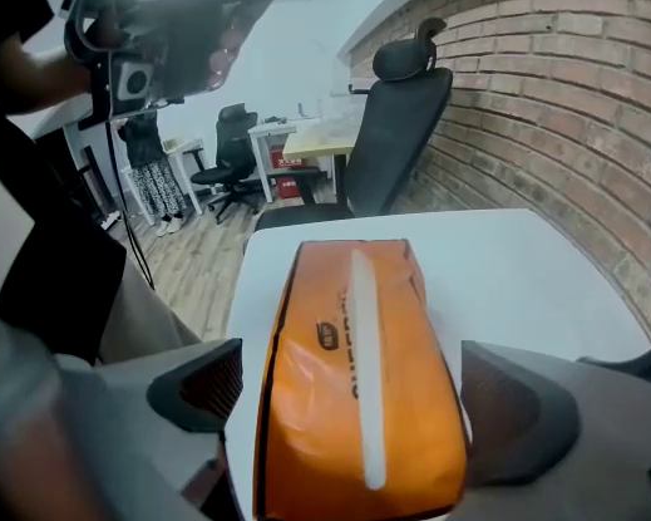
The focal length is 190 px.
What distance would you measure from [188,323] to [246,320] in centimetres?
126.8

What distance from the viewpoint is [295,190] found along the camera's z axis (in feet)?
6.857

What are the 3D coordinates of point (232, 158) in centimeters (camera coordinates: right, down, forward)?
(-100.5, -106.4, 179.6)

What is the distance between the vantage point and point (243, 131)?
5.613 feet

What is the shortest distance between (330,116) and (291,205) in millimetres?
1143

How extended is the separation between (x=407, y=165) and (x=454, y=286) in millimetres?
332

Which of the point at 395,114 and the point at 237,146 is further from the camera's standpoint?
the point at 237,146

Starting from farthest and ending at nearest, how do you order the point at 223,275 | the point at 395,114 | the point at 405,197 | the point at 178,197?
the point at 178,197, the point at 223,275, the point at 405,197, the point at 395,114

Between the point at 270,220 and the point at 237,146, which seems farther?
the point at 237,146

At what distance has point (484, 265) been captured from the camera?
0.198 m

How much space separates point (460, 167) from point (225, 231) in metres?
1.886

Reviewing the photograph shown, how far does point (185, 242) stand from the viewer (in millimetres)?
1693

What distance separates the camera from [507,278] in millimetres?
179

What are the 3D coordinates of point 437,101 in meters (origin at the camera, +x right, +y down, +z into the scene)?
(0.214, -0.319, 0.269)

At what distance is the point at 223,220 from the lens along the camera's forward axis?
1890mm

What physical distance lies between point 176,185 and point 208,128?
76.6 cm

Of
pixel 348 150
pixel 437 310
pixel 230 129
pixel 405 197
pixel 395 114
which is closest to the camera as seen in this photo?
pixel 437 310

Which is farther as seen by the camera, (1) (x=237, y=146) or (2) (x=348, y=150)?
(1) (x=237, y=146)

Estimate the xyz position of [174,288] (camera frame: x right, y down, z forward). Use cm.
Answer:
(-117.9, 22.0, 130.1)

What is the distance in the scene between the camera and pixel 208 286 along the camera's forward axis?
1285 millimetres

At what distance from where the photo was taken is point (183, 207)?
2.083 m

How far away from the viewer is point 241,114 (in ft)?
5.365

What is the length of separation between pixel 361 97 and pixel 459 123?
43.1 centimetres
